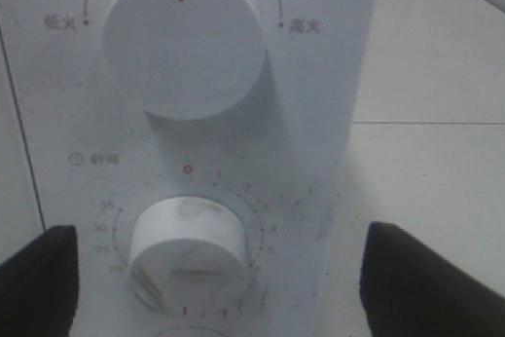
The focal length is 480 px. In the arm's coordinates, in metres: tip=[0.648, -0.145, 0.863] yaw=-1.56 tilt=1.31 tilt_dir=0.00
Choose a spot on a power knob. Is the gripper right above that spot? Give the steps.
Power knob: at (183, 34)
Where the gripper would land: below the picture
Gap right in the picture ≈ -0.011 m
Gap up in the picture ≈ 0.020 m
Picture right, in the arm's axes = (cos(yaw), sin(yaw)) = (cos(-1.56), sin(-1.56)) = (0.011, -1.000)
Picture up, in the arm's axes = (-sin(yaw), cos(yaw)) = (1.000, 0.011)
Move = gap right · picture right + gap up · picture up = -0.011 · (0.011, -1.000) + 0.020 · (1.000, 0.011) = (0.020, 0.011) m
Target = tip + move = (0.648, -0.145) + (0.020, 0.011) = (0.668, -0.134) m
Distance to move = √(0.020² + 0.011²) = 0.023 m
Lined up (within 0.02 m)? 0.023 ≥ 0.02, so no
